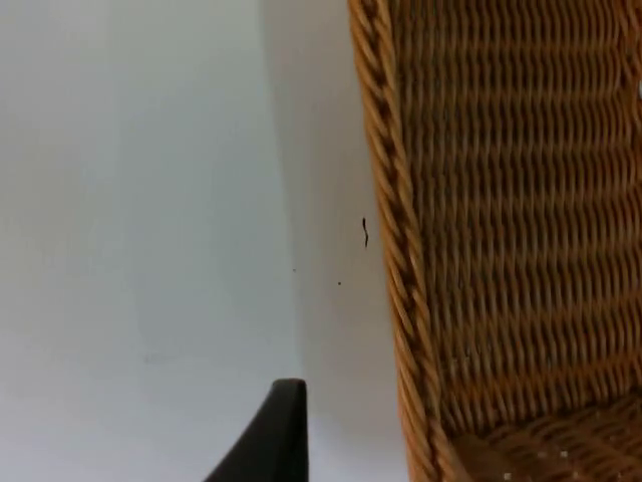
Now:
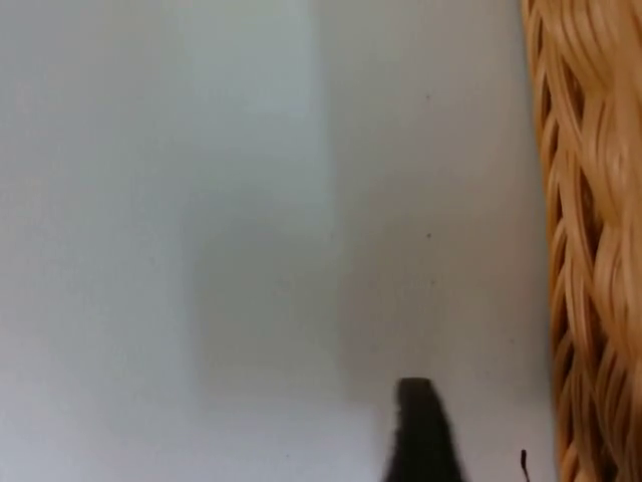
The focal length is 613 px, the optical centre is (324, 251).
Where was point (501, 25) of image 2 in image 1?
[344, 16]
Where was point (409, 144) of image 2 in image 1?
[301, 65]
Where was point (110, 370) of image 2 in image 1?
[156, 154]
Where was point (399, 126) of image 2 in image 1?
[296, 57]
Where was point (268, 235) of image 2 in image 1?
[233, 100]
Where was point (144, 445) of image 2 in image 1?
[170, 192]
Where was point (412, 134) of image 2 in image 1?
[303, 61]
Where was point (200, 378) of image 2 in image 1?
[198, 164]
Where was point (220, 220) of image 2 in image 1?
[210, 91]
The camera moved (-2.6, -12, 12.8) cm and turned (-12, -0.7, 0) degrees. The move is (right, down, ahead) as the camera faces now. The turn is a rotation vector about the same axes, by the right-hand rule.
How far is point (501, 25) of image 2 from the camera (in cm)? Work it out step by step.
In image 1: (344, 16)
Lens distortion: small
Without the rotation = (344, 16) rotated by (12, 0.7, 0) degrees = (354, -147)
Shift in y = -147 - 25 = -172 px
Pixels from centre = -147 - 251 = -398 px
Depth = (focal length * move down - pixels from centre * move ahead) / shift = (613 * (-12) - (-398) * 12.8) / (-172) = (-7356 - (-5094.4)) / (-172) = -2261.6 / (-172) = 13.1 cm
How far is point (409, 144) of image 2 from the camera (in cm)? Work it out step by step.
In image 1: (301, 65)
Lens distortion: small
Without the rotation = (301, 65) rotated by (12, 0.7, 0) degrees = (307, -87)
Shift in y = -87 - 144 = -231 px
Pixels from centre = -87 - 251 = -338 px
Depth = (focal length * move down - pixels from centre * move ahead) / shift = (613 * (-12) - (-338) * 12.8) / (-231) = (-7356 - (-4326.4)) / (-231) = -3029.6 / (-231) = 13.1 cm
